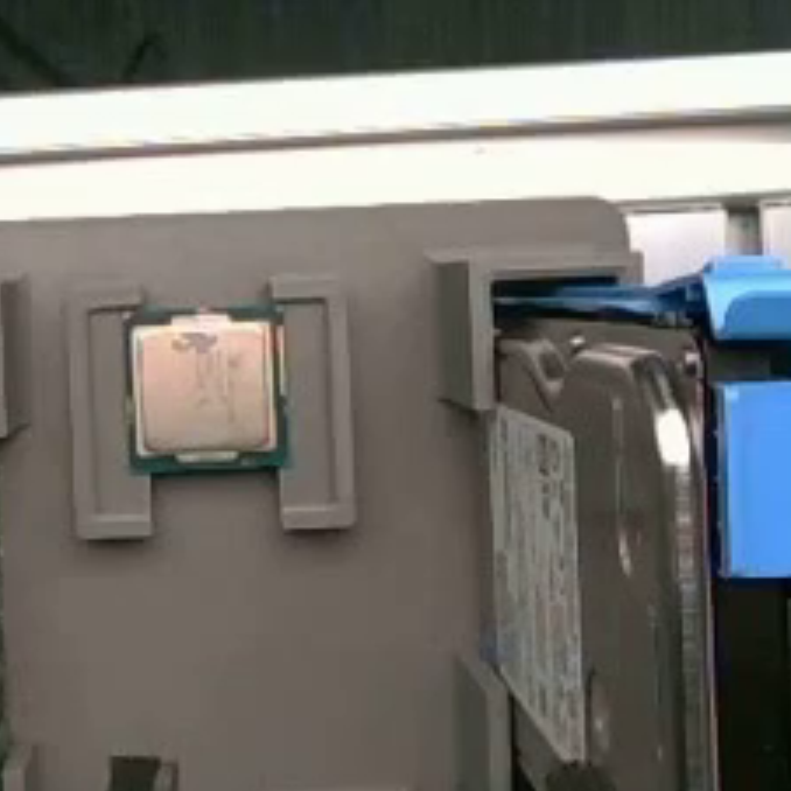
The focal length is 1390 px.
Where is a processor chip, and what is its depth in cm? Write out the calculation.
Position in the image: (204, 365)
Endpoints: (208, 313), (208, 467)
Span in pixels = 467 - 313 = 154 px
Actual span ~ 3.6 cm
Depth = focal length * actual span / span in pixels = 1390 * 3.6 / 154 = 32.5 cm
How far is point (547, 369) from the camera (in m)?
0.259
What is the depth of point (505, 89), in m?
0.343
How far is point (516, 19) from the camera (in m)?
1.183
